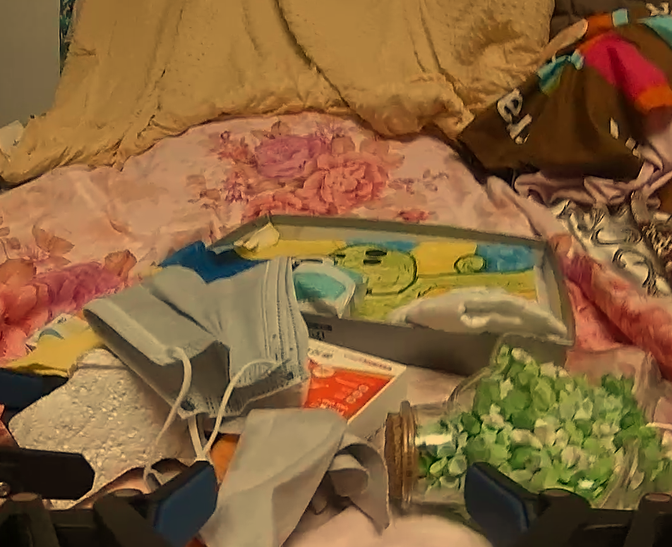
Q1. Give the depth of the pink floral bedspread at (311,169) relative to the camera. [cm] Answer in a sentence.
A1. The distance from the camera to the pink floral bedspread at (311,169) is 76.8cm.

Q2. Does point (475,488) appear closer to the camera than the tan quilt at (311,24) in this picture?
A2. Yep.

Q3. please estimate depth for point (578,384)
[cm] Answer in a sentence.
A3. The distance from the camera to point (578,384) is 22.7cm.

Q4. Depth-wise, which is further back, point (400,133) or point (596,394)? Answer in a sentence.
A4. Of the pair point (400,133) and point (596,394), the one farther out is point (400,133).

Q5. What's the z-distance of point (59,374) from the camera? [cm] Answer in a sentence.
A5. The distance between the camera and point (59,374) comes out to 21.3cm.

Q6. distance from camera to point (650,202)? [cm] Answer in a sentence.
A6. The image puts point (650,202) at a depth of 55.1cm.

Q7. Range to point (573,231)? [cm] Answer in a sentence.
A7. In camera coordinates, point (573,231) has a depth of 54.8cm.

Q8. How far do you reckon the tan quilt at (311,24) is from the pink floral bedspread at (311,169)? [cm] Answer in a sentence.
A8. Going straight from the tan quilt at (311,24) to the pink floral bedspread at (311,169) covers 42.7cm.

